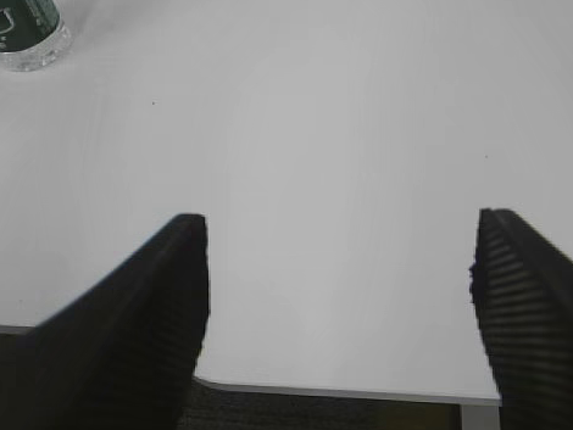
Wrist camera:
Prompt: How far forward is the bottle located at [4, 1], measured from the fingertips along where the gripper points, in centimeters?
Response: 29.3 cm

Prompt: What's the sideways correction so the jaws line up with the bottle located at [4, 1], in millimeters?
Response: left: 213 mm

